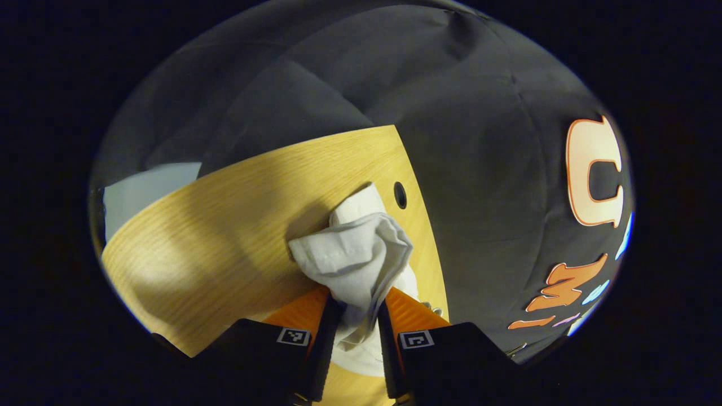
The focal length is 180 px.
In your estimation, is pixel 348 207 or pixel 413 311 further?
pixel 348 207

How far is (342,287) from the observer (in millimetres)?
113

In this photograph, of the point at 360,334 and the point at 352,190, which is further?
the point at 352,190

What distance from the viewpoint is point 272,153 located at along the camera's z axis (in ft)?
0.436

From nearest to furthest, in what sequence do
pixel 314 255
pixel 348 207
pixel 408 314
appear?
pixel 408 314, pixel 314 255, pixel 348 207

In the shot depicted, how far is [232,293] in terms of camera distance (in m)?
0.082

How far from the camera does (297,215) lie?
14.4cm

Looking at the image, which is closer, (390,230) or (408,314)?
(408,314)

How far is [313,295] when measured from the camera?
0.372 ft

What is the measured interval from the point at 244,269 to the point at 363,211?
0.149 m

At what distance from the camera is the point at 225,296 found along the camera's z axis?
7.8 centimetres

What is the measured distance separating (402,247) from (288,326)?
111 millimetres

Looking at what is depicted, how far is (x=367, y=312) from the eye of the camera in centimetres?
10.7

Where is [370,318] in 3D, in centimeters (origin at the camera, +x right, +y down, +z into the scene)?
(0.7, 9.1, 10.7)

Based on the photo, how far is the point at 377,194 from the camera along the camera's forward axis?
0.805 ft

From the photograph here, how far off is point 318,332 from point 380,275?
0.238ft

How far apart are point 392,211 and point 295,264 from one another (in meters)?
0.200

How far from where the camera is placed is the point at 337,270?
0.126m

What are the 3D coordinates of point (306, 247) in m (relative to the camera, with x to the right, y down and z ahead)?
(-0.041, 0.034, 0.126)

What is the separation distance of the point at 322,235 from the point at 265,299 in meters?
0.072

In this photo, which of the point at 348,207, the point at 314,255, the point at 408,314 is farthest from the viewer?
the point at 348,207

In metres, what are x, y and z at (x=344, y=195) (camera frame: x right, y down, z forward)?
(-0.019, -0.015, 0.201)

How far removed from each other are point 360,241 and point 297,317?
8.0 cm
